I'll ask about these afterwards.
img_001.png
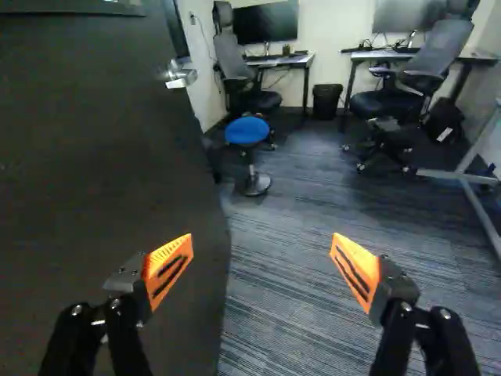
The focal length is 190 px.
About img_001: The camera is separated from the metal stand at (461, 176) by 1.4 m.
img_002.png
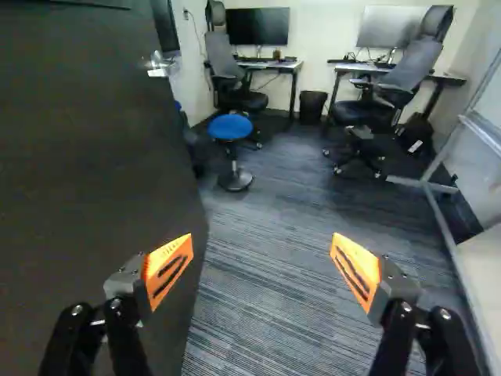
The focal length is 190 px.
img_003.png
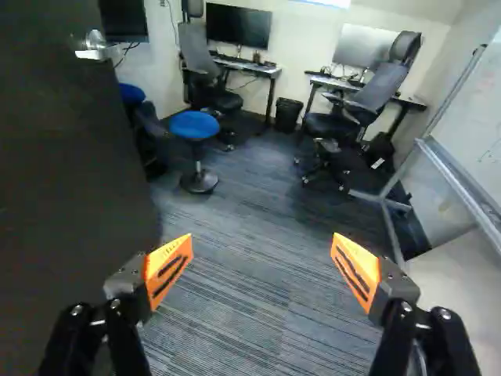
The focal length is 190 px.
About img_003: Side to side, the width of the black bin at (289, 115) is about 0.3 m.
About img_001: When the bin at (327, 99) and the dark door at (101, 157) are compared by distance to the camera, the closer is the dark door.
